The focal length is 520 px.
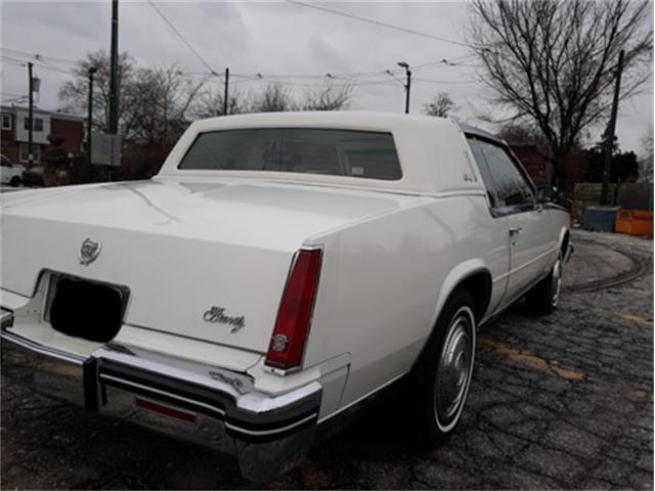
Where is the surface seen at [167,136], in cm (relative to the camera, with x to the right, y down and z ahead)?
(-955, -650, 3103)

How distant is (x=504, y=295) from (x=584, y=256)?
7031mm

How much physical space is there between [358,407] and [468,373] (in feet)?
3.30

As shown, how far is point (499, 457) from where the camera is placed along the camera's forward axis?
2.42 metres

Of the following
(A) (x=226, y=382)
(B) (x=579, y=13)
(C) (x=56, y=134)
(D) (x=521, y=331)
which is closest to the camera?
(A) (x=226, y=382)

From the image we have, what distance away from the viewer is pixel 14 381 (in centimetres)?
200

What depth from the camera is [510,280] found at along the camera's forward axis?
128 inches

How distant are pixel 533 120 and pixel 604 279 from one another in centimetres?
1461

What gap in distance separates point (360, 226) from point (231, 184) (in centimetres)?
117

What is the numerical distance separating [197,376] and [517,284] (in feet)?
8.41

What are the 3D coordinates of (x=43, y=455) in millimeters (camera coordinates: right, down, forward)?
(-1213, 898, 2223)

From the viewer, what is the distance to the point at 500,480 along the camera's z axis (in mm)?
2234

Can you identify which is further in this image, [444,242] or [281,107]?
[281,107]

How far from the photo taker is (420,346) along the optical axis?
2154 mm

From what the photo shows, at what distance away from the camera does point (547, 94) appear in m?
18.9

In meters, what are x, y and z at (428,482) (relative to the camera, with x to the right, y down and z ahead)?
(0.42, 0.99, 2.18)

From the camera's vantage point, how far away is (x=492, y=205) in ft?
9.95

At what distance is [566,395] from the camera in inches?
126

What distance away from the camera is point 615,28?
57.3 ft

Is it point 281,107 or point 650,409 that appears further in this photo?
point 281,107

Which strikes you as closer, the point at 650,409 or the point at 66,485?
the point at 66,485

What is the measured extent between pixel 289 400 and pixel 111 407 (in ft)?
2.18

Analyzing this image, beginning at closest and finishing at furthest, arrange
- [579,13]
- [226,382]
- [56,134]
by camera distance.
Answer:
[226,382], [579,13], [56,134]
